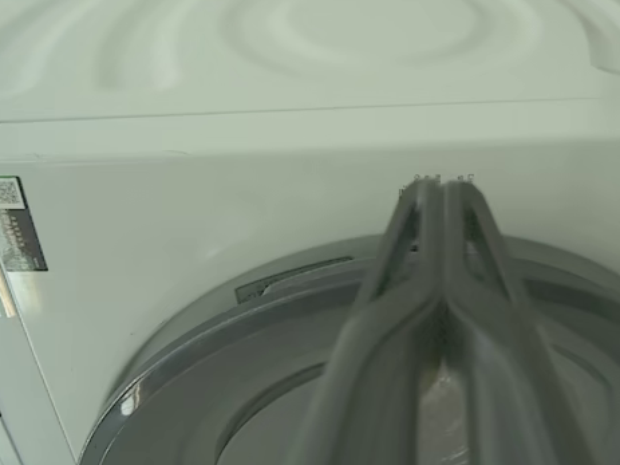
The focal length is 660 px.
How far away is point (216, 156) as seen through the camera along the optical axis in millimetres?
330

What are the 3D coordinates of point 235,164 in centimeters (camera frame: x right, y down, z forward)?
(-3.7, -3.4, 33.1)

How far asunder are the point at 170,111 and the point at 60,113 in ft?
0.21

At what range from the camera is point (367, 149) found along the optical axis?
336mm

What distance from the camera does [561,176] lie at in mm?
336

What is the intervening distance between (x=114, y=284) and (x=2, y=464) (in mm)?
170

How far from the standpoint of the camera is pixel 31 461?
18.63 inches

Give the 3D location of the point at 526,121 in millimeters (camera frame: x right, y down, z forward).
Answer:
(110, -56, 326)

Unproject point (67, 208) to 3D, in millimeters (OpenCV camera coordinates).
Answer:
(-122, -14, 359)

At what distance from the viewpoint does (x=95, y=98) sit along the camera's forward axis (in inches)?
15.40

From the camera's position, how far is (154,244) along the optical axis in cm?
36.5

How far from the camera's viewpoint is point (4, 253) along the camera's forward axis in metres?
0.37

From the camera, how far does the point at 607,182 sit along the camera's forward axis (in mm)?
332

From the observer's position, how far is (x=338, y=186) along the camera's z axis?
34.0 centimetres
